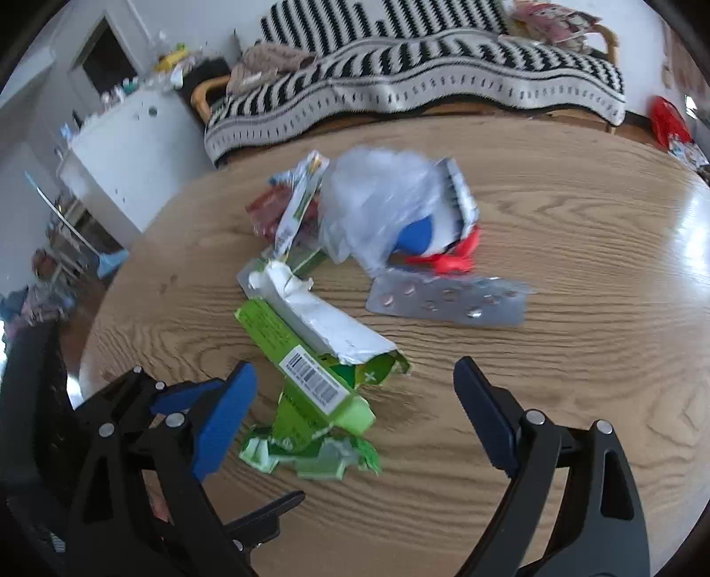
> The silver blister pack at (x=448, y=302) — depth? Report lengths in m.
Close to 0.175 metres.
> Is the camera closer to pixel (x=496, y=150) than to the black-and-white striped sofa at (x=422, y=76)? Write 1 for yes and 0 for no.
1
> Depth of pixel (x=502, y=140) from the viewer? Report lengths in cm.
It's roughly 26.1 centimetres from the lens.
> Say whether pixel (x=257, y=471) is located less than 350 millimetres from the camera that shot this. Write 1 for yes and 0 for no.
1
